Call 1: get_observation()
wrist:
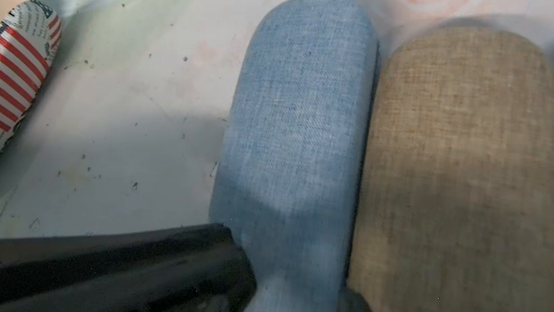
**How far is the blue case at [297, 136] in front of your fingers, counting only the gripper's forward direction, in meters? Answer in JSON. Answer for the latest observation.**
{"answer_m": 0.05}

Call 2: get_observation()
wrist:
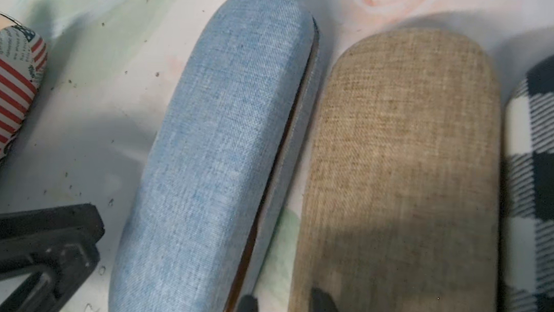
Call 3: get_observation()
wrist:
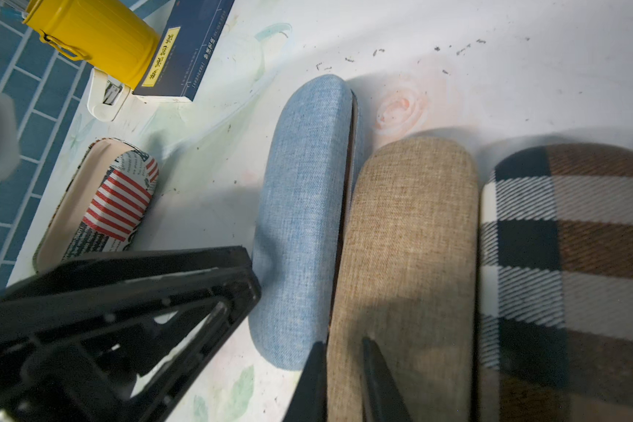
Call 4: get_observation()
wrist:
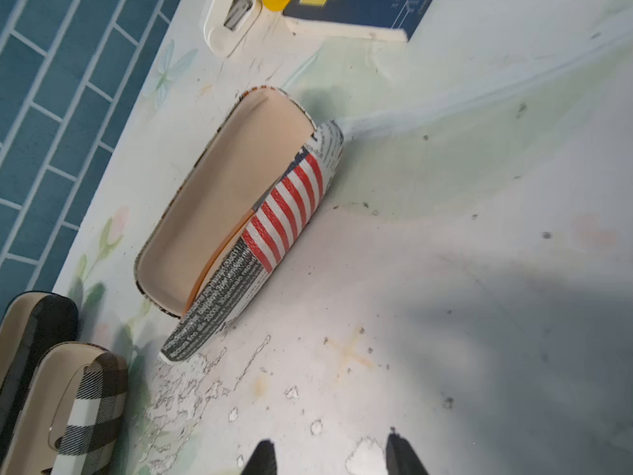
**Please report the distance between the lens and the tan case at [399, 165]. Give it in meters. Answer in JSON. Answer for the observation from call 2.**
{"answer_m": 0.11}

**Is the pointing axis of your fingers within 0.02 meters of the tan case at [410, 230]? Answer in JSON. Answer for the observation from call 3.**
{"answer": false}

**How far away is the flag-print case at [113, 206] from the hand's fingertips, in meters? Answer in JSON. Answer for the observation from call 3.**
{"answer_m": 0.26}

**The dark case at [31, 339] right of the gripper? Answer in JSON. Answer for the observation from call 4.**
{"answer": false}

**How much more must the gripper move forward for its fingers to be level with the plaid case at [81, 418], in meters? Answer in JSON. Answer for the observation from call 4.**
{"answer_m": 0.09}

